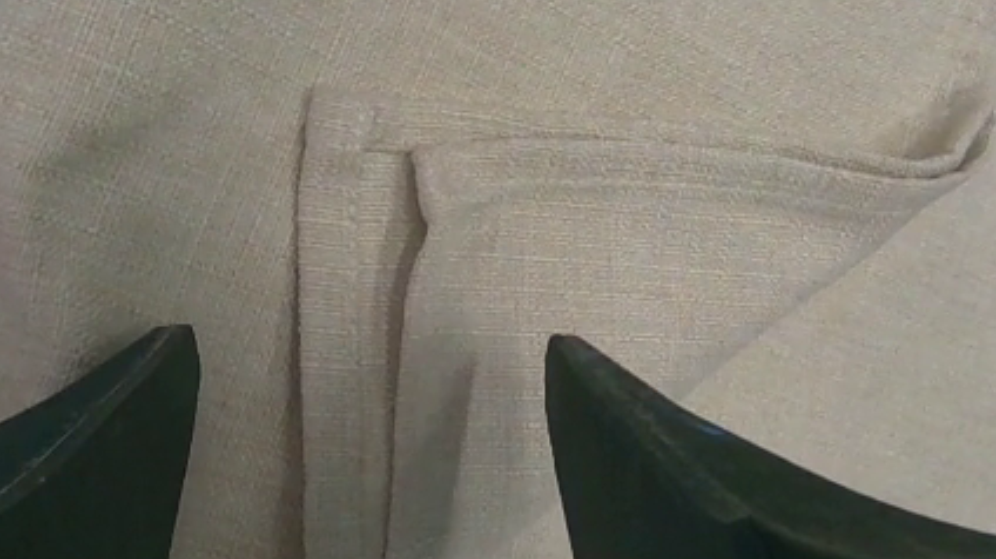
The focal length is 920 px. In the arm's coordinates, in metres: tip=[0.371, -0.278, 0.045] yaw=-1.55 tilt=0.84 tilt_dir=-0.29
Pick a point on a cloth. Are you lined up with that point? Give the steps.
Cloth: pixel (449, 19)
Spot straight below the gripper: (330, 328)
Gap right in the image ≈ 0.023 m
Gap up in the image ≈ 0.057 m
Image right, in the arm's axes = (cos(yaw), sin(yaw)) = (cos(-1.55), sin(-1.55)) = (0.021, -1.000)
Image up, in the arm's axes = (-sin(yaw), cos(yaw)) = (1.000, 0.021)
Move = gap right × image right + gap up × image up = 0.023 × (0.021, -1.000) + 0.057 × (1.000, 0.021) = (0.057, -0.022) m
New position = tip + move = (0.371, -0.278) + (0.057, -0.022) = (0.428, -0.300) m
Distance to move = √(0.057² + (-0.022)²) = 0.061 m
Lined up (within 0.02 m)? 0.061 ≥ 0.02, so no
